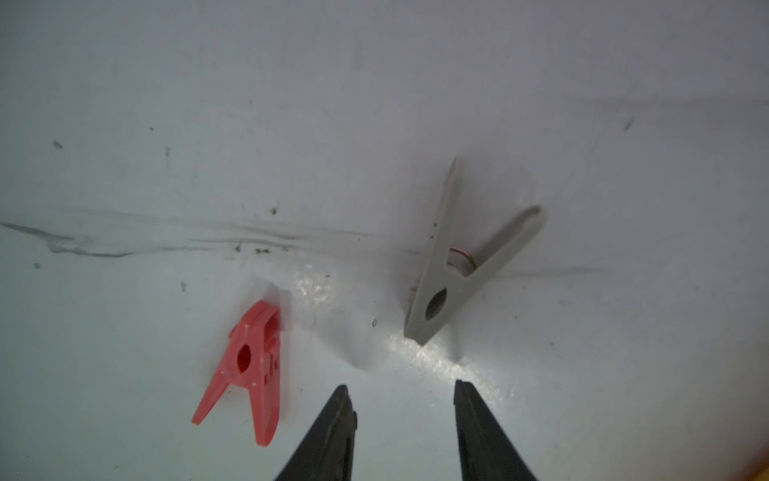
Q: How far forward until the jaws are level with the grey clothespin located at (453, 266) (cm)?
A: 1.3cm
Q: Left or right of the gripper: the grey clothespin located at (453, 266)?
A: right
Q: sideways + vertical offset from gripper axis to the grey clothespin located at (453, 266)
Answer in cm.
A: 2.0cm to the right, then 4.1cm up
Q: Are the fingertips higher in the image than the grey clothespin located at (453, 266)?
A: no
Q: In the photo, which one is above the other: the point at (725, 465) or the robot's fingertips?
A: the robot's fingertips
